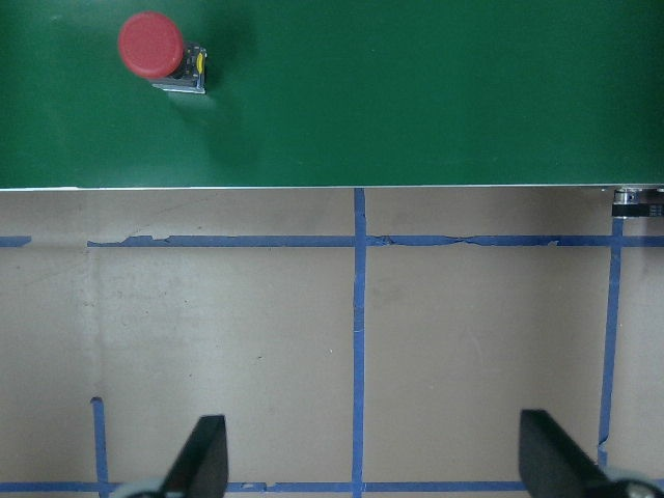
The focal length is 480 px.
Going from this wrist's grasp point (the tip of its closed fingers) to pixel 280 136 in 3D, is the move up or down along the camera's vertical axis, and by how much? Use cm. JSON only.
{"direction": "up", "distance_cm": 14.2}

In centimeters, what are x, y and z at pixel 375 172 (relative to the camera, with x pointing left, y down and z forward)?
(-2.8, -5.5, 36.2)

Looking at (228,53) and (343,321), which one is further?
(343,321)

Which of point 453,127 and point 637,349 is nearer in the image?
point 453,127

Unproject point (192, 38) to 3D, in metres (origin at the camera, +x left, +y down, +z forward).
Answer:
(0.107, -0.153, 0.353)

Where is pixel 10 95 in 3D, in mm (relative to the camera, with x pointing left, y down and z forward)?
(246, -113, 358)

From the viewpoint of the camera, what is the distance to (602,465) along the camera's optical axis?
18.20 inches

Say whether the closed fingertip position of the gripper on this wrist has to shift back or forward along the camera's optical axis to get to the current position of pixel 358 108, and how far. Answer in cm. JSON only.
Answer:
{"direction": "forward", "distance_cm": 19.9}

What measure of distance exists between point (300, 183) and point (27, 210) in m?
0.26

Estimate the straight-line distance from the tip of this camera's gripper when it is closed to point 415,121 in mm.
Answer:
256

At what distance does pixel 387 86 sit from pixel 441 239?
151 millimetres

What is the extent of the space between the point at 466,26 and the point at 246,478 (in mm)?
440

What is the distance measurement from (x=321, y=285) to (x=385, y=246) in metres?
0.07

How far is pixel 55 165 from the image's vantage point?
36.3cm

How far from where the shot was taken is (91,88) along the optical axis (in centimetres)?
35.8

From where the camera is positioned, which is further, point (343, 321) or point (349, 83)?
point (343, 321)

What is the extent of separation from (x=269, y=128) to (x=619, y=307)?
0.36 meters

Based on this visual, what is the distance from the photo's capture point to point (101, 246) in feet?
1.44

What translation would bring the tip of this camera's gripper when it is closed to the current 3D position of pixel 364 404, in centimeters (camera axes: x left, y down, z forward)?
(-1.4, 9.0, 29.5)

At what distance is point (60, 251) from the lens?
438 millimetres

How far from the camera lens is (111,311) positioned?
17.46 inches

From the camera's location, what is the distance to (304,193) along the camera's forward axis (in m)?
0.43

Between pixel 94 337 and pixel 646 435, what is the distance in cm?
53.4

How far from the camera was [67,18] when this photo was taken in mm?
352

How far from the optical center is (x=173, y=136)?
0.36 meters
